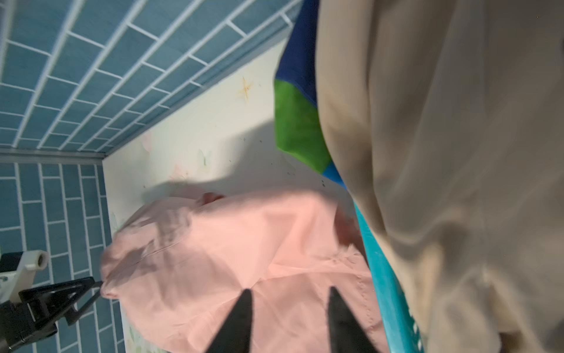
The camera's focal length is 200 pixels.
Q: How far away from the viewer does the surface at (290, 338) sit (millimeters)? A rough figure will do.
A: 294 mm
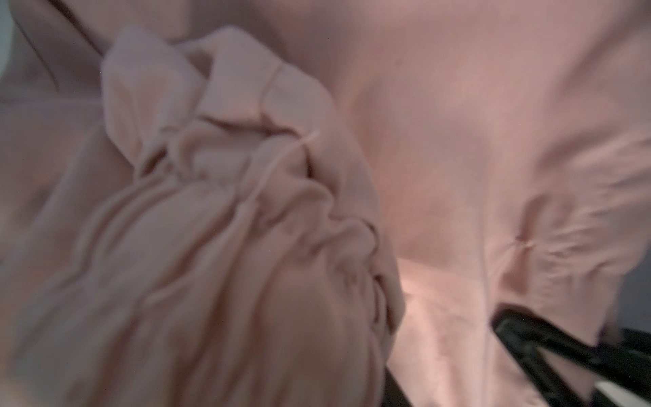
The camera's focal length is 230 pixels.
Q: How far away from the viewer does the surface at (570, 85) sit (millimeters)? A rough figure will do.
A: 89 mm
